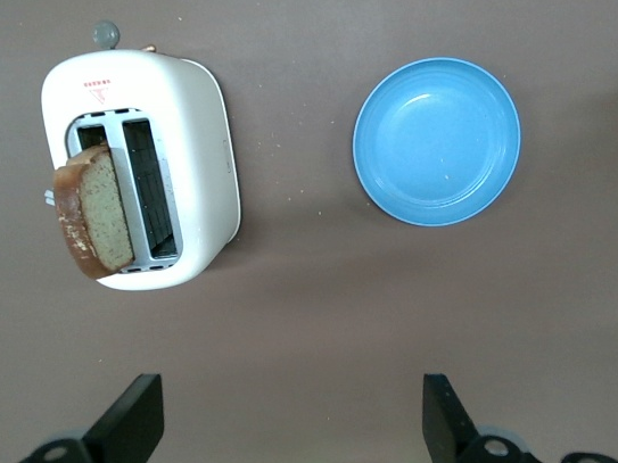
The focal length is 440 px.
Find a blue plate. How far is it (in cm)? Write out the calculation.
Position in the image: (438, 129)
Opposite edges: (436, 58), (436, 225)
Size in pixels = 225 − 58 = 167 px
Real size ≈ 19.9 cm
Depth = focal length × real size ÷ size in pixels = 440 × 19.9 ÷ 167 = 52.4 cm
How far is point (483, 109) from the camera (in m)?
0.526
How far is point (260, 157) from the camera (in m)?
0.554
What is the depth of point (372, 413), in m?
0.641
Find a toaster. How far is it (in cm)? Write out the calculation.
Position in the image: (155, 106)
Opposite edges: (121, 50), (168, 285)
Size in pixels = √((168 − 121)² + (285 − 50)²) = 240 px
Real size ≈ 21.6 cm
Depth = focal length × real size ÷ size in pixels = 440 × 21.6 ÷ 240 = 39.6 cm
